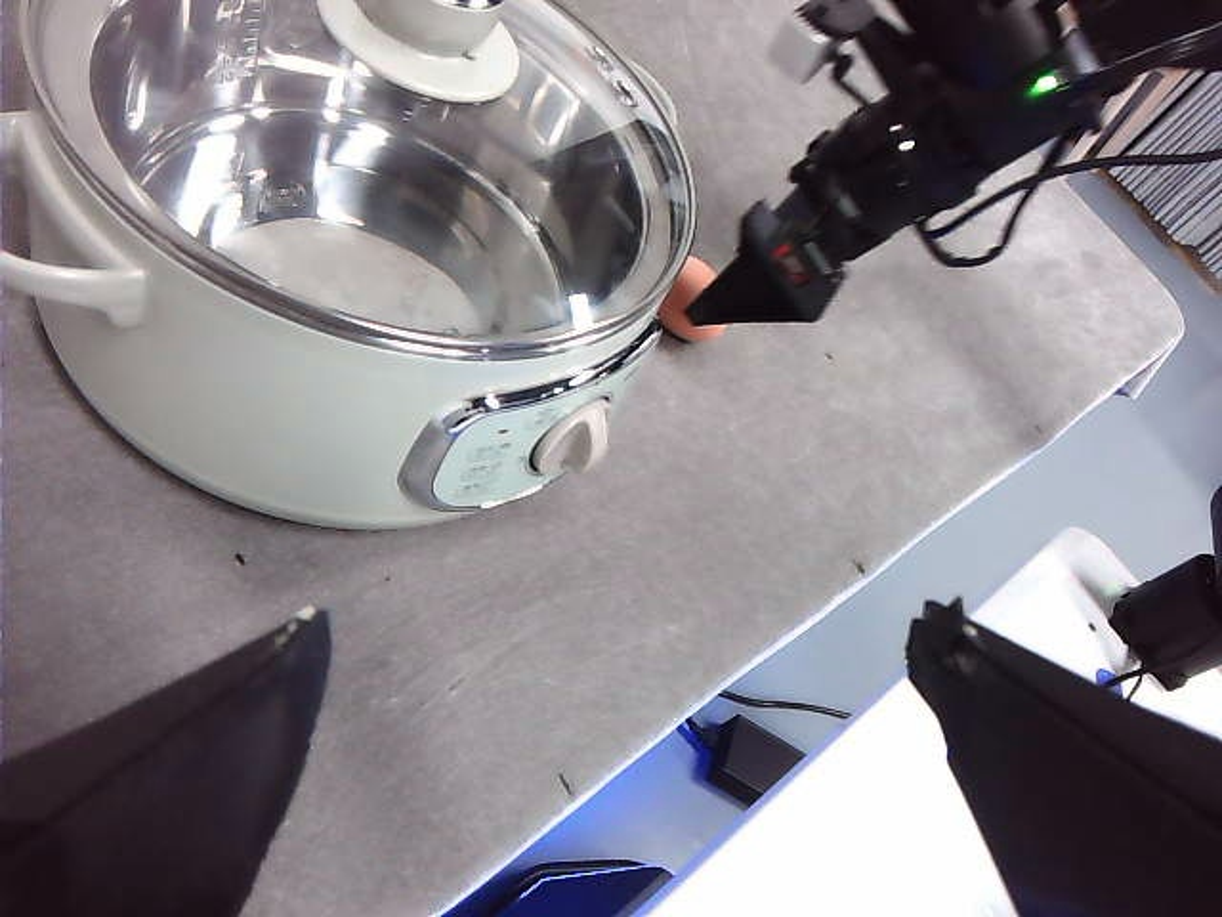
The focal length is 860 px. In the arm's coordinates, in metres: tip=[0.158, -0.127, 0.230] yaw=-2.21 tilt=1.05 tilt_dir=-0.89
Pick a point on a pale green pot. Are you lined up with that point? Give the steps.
Pale green pot: at (289, 383)
Spot straight below the gripper: (371, 900)
Error right in the image ≈ -0.065 m
Error up in the image ≈ 0.124 m
Image right, in the arm's axes = (cos(yaw), sin(yaw)) = (cos(-2.21), sin(-2.21)) = (-0.597, -0.803)
Image up, in the arm's axes = (-sin(yaw), cos(yaw)) = (0.803, -0.597)
Move = error right × image right + error up × image up = -0.065 × (-0.597, -0.803) + 0.124 × (0.803, -0.597) = (0.138, -0.022) m
New position = tip + move = (0.158, -0.127) + (0.138, -0.022) = (0.296, -0.149) m
Distance to move = √(0.138² + (-0.022)²) = 0.140 m
Lined up (within 0.02 m)? 0.140 ≥ 0.02, so no
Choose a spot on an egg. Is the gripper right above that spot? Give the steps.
Egg: at (692, 312)
Spot straight below the gripper: (371, 900)
Error right in the image ≈ 0.126 m
Error up in the image ≈ 0.309 m
Image right, in the arm's axes = (cos(yaw), sin(yaw)) = (cos(-2.21), sin(-2.21)) = (-0.597, -0.803)
Image up, in the arm's axes = (-sin(yaw), cos(yaw)) = (0.803, -0.597)
Move = error right × image right + error up × image up = 0.126 × (-0.597, -0.803) + 0.309 × (0.803, -0.597) = (0.173, -0.286) m
New position = tip + move = (0.158, -0.127) + (0.173, -0.286) = (0.331, -0.413) m
Distance to move = √(0.173² + (-0.286)²) = 0.334 m
Lined up (within 0.02 m)? 0.334 ≥ 0.02, so no
